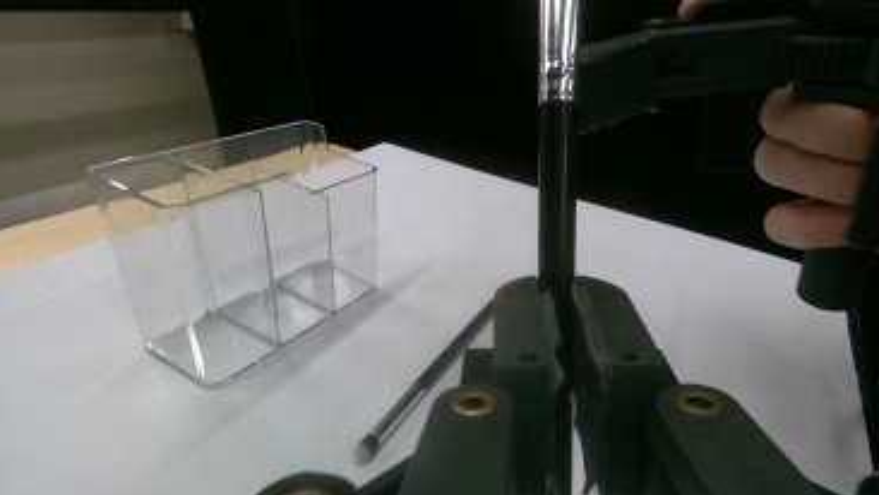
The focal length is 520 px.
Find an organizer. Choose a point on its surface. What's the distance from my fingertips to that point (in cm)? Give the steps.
Where the fingertips would meet: at (551, 323), depth ~ 11.4 cm
Organizer: at (238, 212), depth ~ 23.4 cm
Ahead = object depth - fingertip depth = 23.4 - 11.4 = 12.0 cm
Right of the fingertips ~ -13.1 cm
Down from the fingertips ~ -4.2 cm
Distance = sqrt(ahead**2 + right**2 + down**2) = sqrt(12.0**2 + (-13.1)**2 + (-4.2)**2) = 18.3 cm
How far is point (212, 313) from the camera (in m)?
0.24
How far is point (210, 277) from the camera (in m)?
0.23
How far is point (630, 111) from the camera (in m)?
0.17
